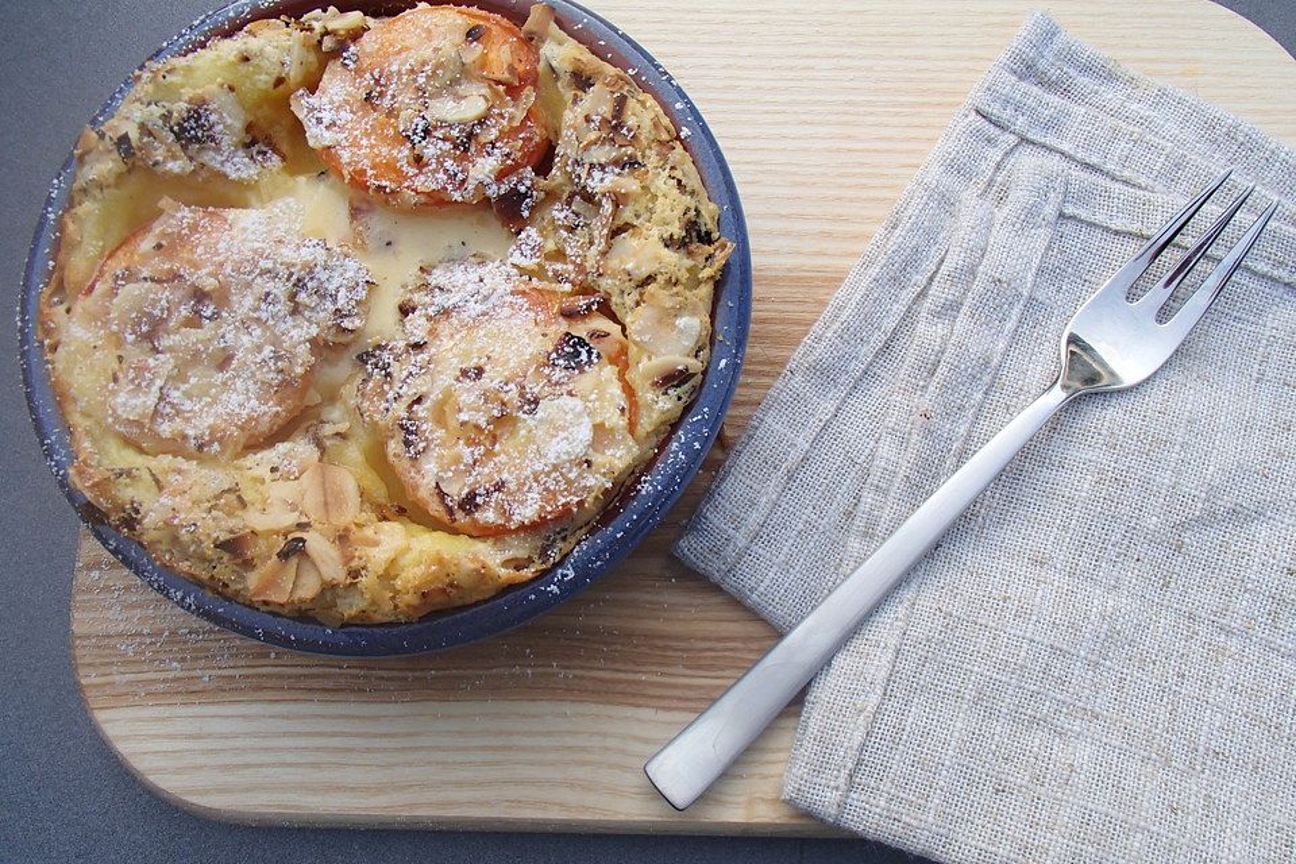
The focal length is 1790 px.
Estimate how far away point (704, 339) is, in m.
0.328
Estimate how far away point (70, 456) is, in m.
0.327
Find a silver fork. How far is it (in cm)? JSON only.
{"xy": [1087, 366], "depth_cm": 35.9}
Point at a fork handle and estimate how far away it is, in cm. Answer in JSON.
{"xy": [834, 621], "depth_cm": 35.1}
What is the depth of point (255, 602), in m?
0.321
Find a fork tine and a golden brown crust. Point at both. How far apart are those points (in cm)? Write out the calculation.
Fork tine: at (1218, 277), depth ≈ 35.8 cm
Golden brown crust: at (327, 411), depth ≈ 33.4 cm
Offset in the image plane ≈ 17.6 cm
Depth offset = 35.8 - 33.4 = 2.4 cm
Total distance = √(offset in the image plane² + depth offset²) = √(17.6² + 2.4²) = 17.8 cm
